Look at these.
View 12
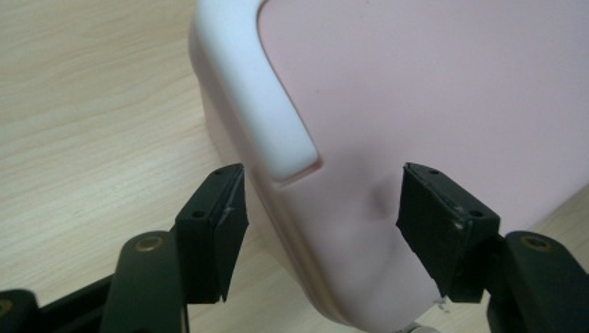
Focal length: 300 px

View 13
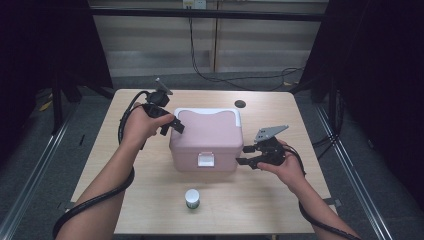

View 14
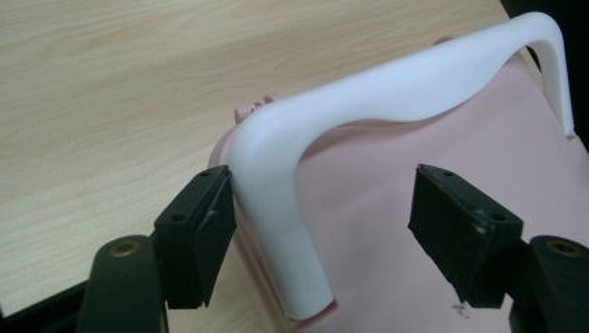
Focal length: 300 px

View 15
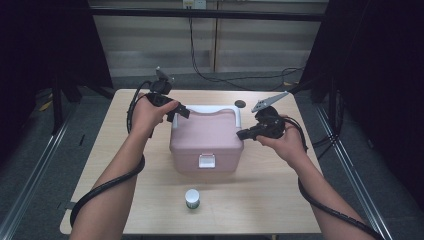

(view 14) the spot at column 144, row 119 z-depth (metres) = 0.256
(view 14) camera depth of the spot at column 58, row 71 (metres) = 0.244
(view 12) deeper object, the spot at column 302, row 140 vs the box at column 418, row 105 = box at column 418, row 105
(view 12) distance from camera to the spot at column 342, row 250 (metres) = 0.114
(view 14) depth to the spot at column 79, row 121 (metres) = 0.240
